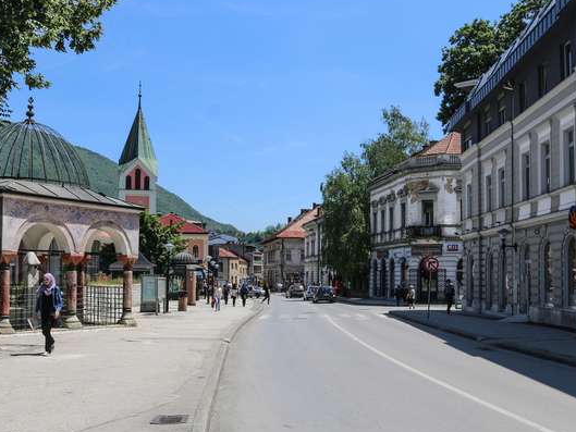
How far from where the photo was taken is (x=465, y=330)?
2208 cm

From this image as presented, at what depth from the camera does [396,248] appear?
56.1m

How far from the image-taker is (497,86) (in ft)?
97.5

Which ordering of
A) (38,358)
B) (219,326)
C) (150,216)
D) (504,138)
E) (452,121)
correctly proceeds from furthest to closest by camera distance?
(150,216) > (452,121) > (504,138) > (219,326) > (38,358)

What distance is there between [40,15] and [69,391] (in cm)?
985

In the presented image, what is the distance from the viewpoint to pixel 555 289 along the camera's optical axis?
23.2m

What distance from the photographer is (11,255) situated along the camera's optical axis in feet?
59.5

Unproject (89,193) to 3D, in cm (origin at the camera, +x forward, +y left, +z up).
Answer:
(2214, 698, 80)

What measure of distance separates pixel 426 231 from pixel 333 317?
2148 cm

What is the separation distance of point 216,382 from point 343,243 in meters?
51.4

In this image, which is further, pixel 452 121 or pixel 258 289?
pixel 258 289

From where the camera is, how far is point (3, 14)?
44.9 feet

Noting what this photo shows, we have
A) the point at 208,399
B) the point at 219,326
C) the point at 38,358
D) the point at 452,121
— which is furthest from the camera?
the point at 452,121

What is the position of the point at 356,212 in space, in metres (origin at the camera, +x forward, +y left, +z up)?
(62.35, -6.82, 0.30)

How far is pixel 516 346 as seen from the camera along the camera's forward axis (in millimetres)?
16441

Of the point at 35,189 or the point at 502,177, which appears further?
the point at 502,177

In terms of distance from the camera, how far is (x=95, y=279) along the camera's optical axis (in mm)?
40312

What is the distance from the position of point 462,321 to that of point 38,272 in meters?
18.0

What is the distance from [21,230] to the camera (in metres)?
18.5

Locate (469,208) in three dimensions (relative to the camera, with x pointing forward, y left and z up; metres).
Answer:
(36.08, -10.46, 0.42)

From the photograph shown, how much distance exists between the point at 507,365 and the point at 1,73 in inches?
501

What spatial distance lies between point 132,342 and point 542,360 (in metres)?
10.3

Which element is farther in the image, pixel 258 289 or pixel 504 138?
pixel 258 289
